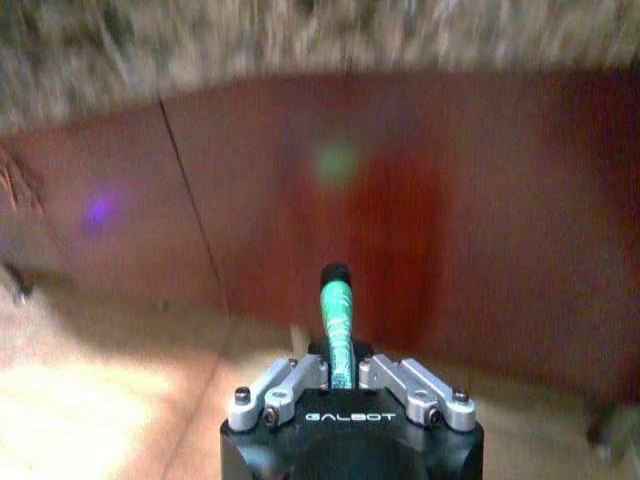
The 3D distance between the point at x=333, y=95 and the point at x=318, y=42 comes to 3.1in.
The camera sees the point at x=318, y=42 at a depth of 12.3in.
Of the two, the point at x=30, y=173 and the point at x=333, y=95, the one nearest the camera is the point at x=333, y=95.
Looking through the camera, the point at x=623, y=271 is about 15.3in away.
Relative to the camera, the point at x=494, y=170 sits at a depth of 14.8in.
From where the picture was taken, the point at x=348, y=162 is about 16.8in away.
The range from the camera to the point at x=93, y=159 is 22.6in.
